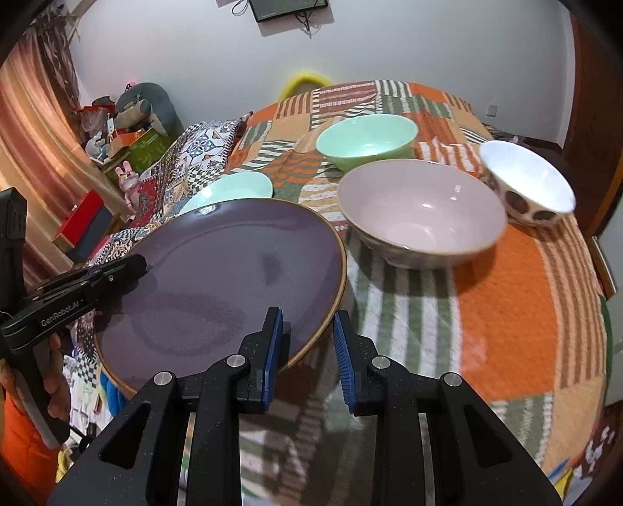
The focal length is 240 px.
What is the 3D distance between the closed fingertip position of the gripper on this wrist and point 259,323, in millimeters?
32

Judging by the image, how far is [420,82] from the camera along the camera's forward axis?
3.379 feet

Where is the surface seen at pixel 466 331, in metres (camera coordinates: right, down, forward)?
(0.122, 0.055, 0.146)

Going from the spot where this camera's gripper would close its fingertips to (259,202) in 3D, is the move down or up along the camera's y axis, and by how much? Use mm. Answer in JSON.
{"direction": "up", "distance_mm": 88}

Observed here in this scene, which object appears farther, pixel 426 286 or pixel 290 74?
pixel 290 74

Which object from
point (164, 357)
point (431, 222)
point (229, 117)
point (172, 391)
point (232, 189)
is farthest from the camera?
point (229, 117)

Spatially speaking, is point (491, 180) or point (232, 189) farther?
point (232, 189)

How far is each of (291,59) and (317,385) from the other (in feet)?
4.934

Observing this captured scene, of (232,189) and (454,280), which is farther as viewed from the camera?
(232,189)

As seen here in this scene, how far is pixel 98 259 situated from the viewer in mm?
590

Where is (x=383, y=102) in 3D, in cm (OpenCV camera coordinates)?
(20.3, -40.5, 50.4)

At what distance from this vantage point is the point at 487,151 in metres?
0.209

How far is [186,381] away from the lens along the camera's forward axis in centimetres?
6.9

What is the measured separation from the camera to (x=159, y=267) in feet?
0.612

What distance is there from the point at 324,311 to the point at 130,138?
5.144 feet

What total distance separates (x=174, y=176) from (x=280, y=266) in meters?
0.703

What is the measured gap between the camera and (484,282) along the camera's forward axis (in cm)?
16.3

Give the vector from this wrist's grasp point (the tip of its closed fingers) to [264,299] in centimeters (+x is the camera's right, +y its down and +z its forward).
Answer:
(-2.7, -1.0, 2.5)

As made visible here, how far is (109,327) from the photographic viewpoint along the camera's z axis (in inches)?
5.22

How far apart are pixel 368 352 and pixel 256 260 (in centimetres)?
11.7

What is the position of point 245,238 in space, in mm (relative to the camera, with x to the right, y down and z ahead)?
(-49, -17, 196)

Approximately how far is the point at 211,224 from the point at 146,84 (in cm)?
166.8

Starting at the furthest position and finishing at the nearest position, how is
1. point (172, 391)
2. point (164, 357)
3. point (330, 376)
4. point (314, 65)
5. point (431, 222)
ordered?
point (314, 65) > point (431, 222) > point (330, 376) > point (164, 357) > point (172, 391)

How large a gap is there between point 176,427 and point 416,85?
83.2cm

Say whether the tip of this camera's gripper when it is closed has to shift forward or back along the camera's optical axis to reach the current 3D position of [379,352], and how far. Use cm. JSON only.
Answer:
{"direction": "forward", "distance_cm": 3.4}

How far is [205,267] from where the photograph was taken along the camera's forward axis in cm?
18.6

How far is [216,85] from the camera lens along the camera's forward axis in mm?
1140
